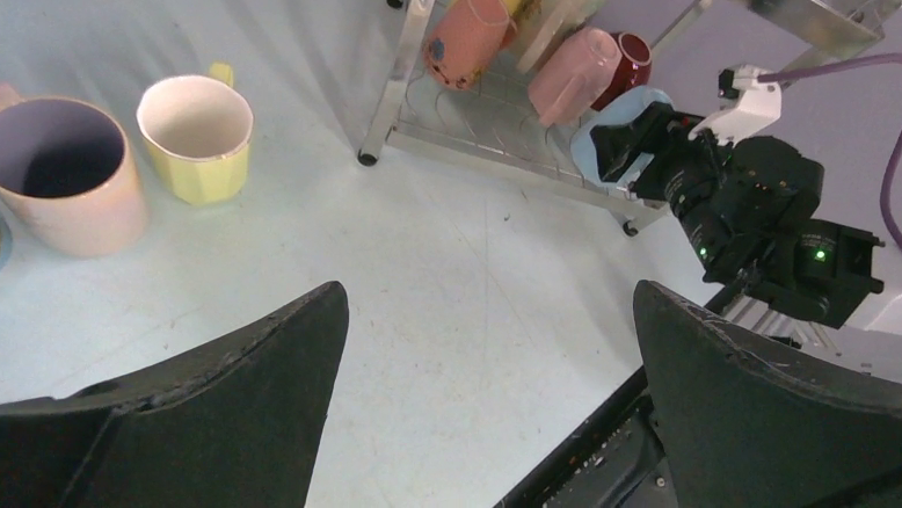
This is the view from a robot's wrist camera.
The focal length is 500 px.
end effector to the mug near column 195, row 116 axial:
0.28 meters.
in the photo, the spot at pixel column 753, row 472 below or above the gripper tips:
Below.
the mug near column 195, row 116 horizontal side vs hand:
Left.
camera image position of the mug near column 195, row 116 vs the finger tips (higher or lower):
Higher.
